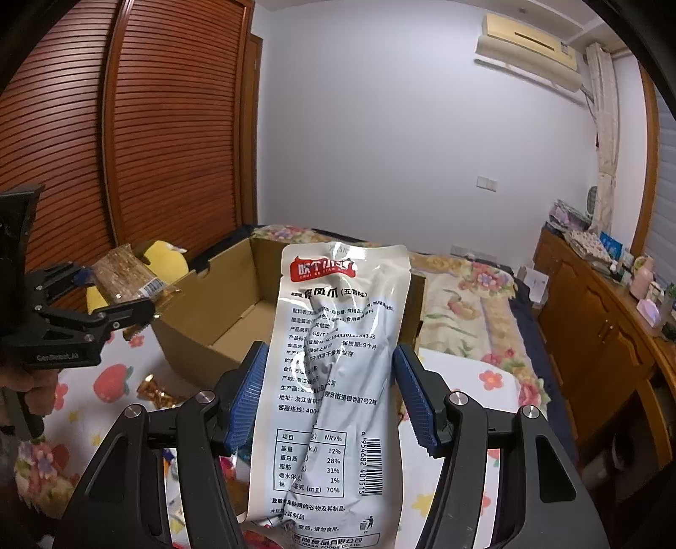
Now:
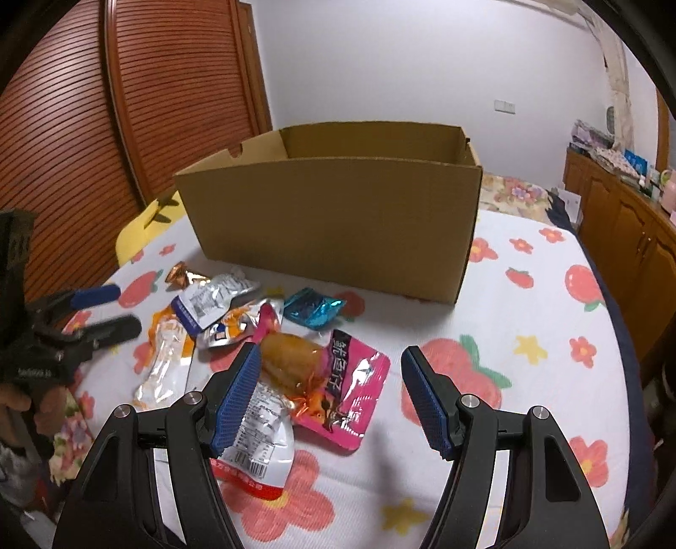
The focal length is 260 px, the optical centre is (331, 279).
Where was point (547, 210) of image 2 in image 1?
[510, 299]
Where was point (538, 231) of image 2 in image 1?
[479, 377]
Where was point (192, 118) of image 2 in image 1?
[177, 165]
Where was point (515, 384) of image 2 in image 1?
[404, 529]
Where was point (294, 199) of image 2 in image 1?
hidden
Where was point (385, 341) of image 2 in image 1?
hidden
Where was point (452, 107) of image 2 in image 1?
[436, 180]
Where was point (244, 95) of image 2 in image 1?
[234, 144]
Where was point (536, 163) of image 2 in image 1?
[509, 241]
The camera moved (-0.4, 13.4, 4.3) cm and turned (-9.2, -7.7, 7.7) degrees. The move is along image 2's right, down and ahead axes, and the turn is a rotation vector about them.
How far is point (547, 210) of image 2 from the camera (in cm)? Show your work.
Same point in image 1: (510, 299)
Lens distortion: too large to triangulate
Depth: about 84.1 cm
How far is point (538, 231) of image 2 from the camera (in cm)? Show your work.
Same point in image 1: (479, 377)
Lens distortion: too large to triangulate
Depth: about 28.1 cm
